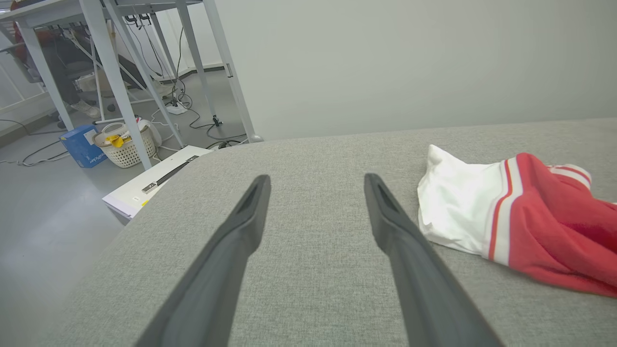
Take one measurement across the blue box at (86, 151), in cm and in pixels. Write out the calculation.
True size ≈ 19.2 cm
Endpoints: (75, 129), (94, 165)
Size in the image = √((94 − 75)² + (165 − 129)²) = 41 px
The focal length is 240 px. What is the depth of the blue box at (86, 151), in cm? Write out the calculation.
Depth = focal length × true size / size in the image = 240 × 19.2 / 41 = 112.4 cm
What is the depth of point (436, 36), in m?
0.450
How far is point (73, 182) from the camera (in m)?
1.066
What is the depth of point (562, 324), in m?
0.134
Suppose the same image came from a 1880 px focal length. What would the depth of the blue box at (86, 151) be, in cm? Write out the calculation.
Depth = focal length × true size / size in the image = 1880 × 19.2 / 41 = 880.4 cm
